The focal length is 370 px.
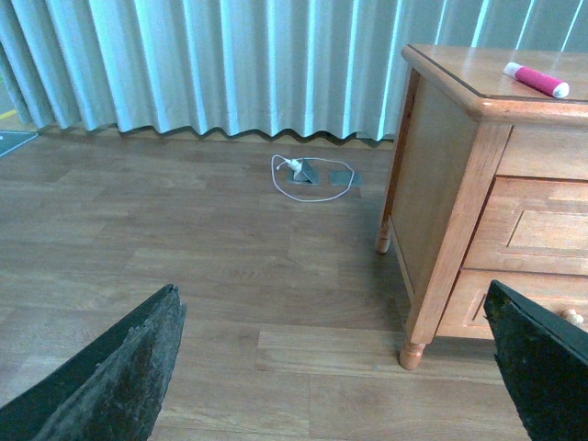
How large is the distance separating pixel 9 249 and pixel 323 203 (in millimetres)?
930

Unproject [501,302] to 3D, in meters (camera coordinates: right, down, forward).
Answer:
(0.052, 0.019, 0.092)

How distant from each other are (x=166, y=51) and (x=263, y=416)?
148.1 cm

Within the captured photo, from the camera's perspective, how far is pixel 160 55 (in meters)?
1.541

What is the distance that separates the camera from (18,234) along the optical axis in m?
1.052

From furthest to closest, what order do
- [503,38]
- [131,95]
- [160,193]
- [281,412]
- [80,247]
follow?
[131,95], [503,38], [160,193], [80,247], [281,412]

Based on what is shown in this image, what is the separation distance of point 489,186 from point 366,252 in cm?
58.4

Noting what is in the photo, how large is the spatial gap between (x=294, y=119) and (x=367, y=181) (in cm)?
52.0

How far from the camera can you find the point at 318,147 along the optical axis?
5.568 feet

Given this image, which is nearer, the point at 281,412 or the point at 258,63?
the point at 281,412

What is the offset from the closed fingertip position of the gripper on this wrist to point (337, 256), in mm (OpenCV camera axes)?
(109, 66, 907)

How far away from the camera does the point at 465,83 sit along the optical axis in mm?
446

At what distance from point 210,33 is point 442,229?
1369 millimetres

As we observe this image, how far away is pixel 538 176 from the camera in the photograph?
451 mm

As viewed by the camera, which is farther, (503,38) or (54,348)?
(503,38)

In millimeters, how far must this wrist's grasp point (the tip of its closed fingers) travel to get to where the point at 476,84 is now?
442

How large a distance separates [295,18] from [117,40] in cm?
74.3

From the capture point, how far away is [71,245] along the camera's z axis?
40.07 inches

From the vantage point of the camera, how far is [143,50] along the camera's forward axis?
1.497 metres

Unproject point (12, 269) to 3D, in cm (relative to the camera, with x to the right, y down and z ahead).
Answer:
(-71.9, 11.1, 92.7)

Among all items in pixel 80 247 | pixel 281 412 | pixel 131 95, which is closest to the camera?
pixel 281 412

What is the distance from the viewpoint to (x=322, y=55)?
1550 millimetres

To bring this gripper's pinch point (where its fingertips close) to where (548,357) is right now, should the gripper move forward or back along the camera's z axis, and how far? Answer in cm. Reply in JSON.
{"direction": "back", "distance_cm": 2.5}

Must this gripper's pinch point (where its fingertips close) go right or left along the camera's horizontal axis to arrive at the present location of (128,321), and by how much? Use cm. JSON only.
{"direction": "left", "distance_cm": 4.7}

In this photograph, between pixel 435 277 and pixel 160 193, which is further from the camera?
pixel 160 193

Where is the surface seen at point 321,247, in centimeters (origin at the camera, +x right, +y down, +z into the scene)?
(7.6, 6.1, 104.0)

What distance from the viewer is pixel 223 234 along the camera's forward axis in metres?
1.079
